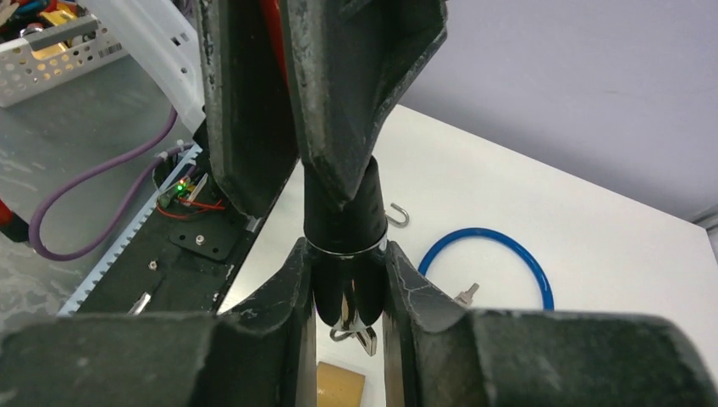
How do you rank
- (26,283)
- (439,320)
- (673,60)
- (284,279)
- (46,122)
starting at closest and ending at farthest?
(439,320) → (284,279) → (26,283) → (46,122) → (673,60)

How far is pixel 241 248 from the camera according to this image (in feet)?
1.404

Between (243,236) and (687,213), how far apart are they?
787 millimetres

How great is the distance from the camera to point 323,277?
0.376 feet

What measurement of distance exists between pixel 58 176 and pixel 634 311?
76.7 centimetres

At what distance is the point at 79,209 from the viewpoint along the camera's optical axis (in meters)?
0.407

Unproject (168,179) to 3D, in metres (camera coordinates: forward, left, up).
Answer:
(0.455, 0.236, 0.032)

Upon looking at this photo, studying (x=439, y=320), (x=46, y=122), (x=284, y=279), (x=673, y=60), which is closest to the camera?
(x=439, y=320)

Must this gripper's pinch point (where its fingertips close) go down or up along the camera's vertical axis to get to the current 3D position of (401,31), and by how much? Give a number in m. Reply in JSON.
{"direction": "up", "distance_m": 0.070}

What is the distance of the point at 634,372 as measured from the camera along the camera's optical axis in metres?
0.031

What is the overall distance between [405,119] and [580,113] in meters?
0.282

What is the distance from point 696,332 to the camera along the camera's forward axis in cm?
51.9

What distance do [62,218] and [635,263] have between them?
77.8 cm

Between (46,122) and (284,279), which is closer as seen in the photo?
(284,279)

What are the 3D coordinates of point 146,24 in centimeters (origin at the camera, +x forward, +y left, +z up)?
(31.3, 18.2, 15.6)

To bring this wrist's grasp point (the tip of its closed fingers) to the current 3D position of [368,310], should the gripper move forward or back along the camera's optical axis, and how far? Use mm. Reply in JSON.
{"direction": "back", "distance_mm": 25}

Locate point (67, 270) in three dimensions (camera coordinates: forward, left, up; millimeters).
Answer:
(369, 295, -67)

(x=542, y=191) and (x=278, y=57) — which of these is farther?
(x=542, y=191)

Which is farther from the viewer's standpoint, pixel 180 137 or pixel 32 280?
pixel 180 137

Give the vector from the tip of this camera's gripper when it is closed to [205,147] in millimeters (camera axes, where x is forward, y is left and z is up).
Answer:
(214, 150, 74)

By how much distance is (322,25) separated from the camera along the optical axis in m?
0.064

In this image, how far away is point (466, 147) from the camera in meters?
0.615

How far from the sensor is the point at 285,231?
0.455 m

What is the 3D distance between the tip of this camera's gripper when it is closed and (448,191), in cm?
42.9

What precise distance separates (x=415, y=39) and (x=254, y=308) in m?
0.089

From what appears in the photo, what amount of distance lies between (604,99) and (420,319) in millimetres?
646

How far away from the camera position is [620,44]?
499mm
